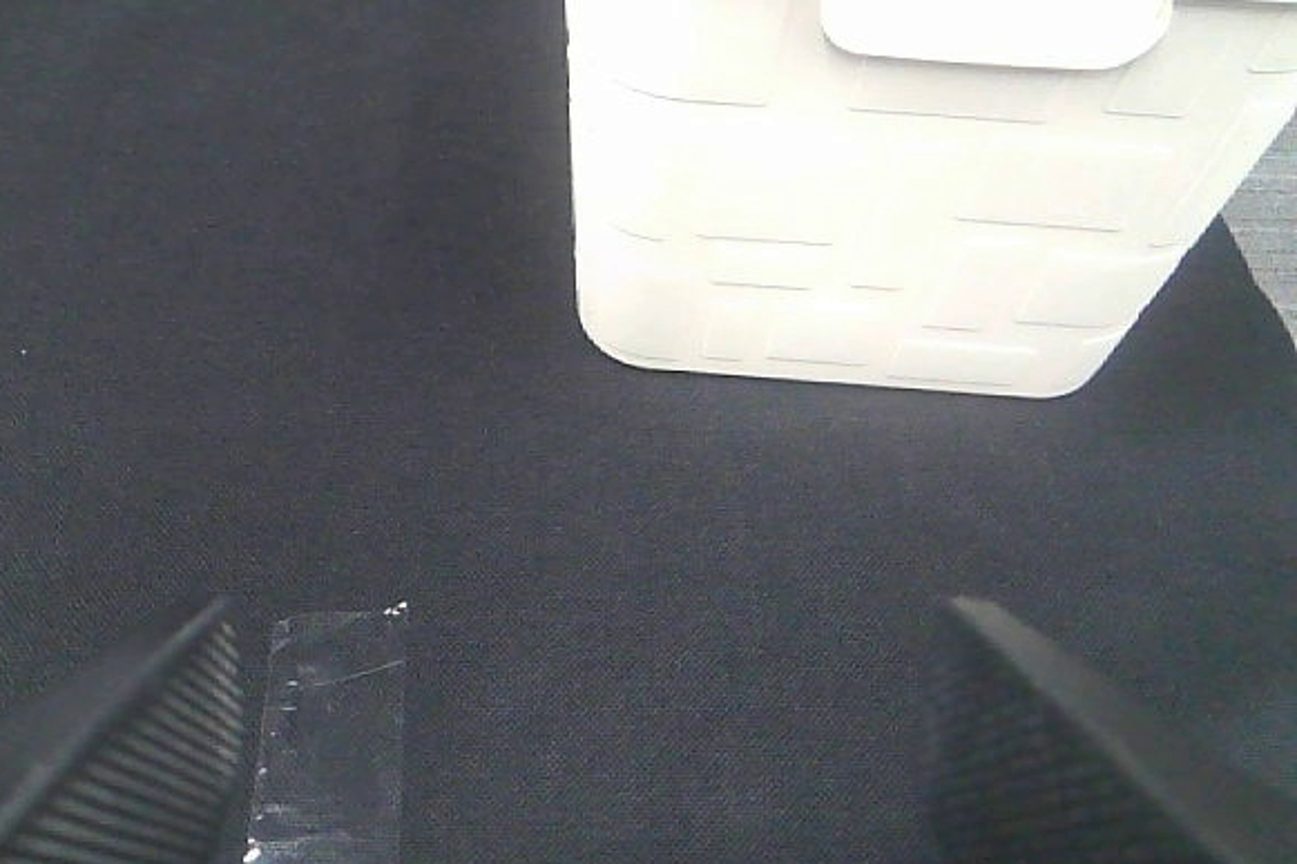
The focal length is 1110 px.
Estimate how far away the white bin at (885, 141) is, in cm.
33.8
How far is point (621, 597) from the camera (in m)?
0.384
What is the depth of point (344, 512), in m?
0.400
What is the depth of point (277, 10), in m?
0.588
